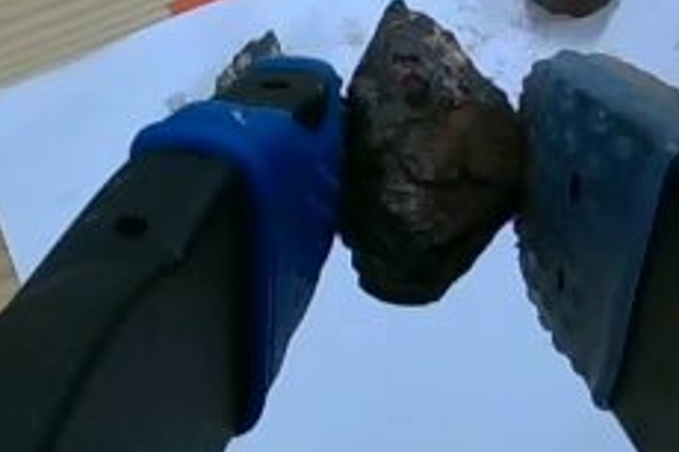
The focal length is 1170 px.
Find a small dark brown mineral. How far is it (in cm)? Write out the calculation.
Position in the image: (429, 131)
Edge pixels: (345, 150), (522, 156)
Span in the image = sqrt((522 - 345)**2 + (156 - 150)**2) = 177 px
Physical span ~ 2.0 cm
Distance from the camera = focal length * physical span / span in the image = 1170 * 2.0 / 177 = 13.2 cm
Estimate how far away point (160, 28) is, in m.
0.302
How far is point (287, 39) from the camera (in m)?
0.300
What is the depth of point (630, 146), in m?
0.113
